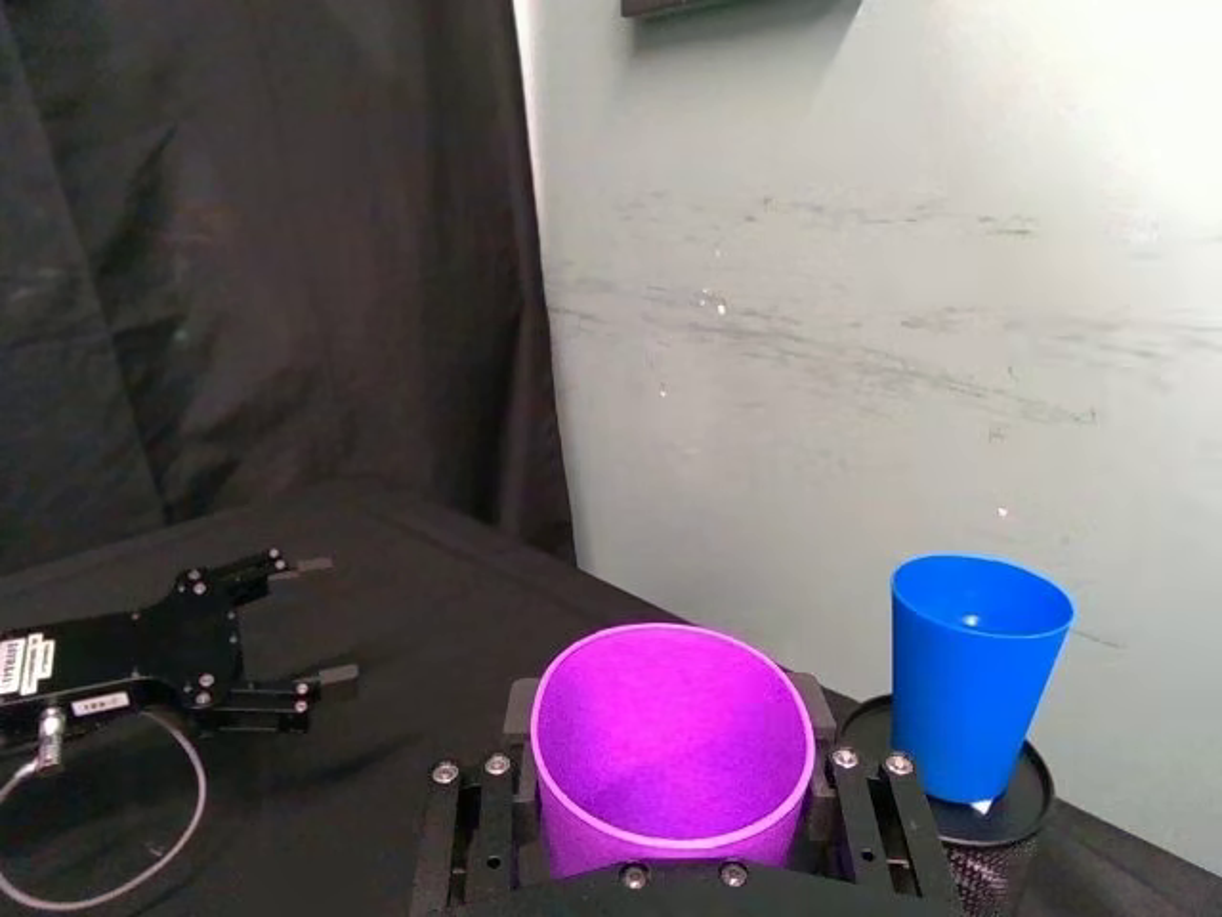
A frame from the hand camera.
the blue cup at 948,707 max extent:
3.7 inches
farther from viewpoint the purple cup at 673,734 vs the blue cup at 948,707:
The blue cup
